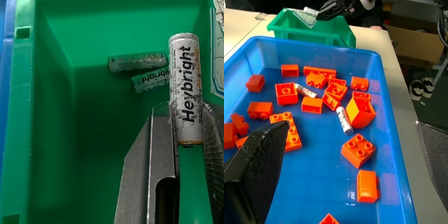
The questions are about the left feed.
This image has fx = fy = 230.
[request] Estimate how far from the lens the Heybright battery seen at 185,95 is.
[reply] About 0.096 m from the camera.
